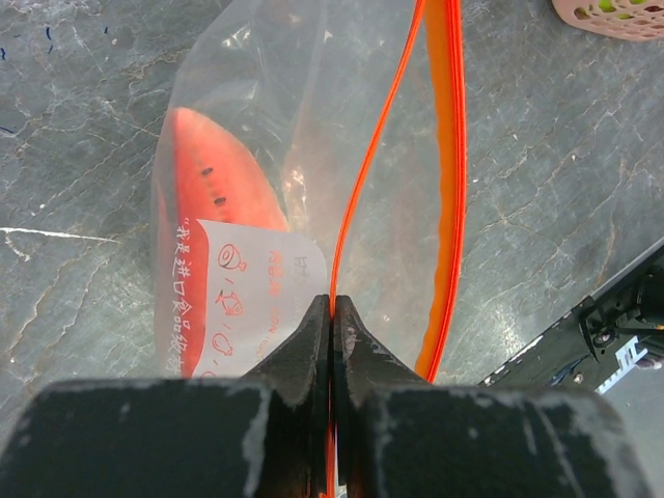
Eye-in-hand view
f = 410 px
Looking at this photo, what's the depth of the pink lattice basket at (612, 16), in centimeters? 33.4 cm
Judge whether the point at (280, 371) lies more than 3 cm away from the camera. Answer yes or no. yes
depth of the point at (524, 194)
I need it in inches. 15.4 in
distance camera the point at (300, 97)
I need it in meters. 0.301 m
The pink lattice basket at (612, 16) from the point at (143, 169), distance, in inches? 15.4 in
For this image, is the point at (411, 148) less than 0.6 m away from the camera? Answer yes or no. yes
